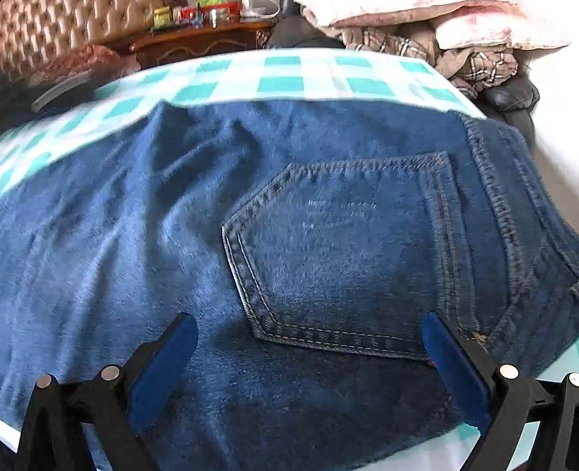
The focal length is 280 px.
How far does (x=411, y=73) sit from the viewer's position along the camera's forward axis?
36.1cm

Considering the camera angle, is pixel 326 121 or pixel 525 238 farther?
pixel 326 121

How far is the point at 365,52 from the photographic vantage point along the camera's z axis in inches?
16.70

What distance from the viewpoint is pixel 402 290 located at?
0.121m

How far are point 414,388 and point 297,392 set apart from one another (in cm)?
5.1

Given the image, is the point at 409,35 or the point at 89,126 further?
the point at 409,35

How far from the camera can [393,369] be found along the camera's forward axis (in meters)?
0.103

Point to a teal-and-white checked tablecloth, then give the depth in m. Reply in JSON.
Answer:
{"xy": [283, 75], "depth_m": 0.336}

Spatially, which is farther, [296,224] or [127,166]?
[127,166]

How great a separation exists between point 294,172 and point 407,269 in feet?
0.295

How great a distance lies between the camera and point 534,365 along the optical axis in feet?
0.286

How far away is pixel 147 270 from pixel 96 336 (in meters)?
0.050

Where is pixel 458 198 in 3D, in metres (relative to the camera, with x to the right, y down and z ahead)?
(0.099, -0.022, 0.140)

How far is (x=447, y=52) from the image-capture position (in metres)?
0.555

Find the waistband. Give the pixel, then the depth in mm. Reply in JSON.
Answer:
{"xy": [528, 218], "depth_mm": 134}

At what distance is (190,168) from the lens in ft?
0.603

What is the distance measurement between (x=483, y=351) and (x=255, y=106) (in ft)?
0.744

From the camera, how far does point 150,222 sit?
0.159 metres

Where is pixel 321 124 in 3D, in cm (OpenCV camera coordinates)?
(2.2, -8.1, 18.9)
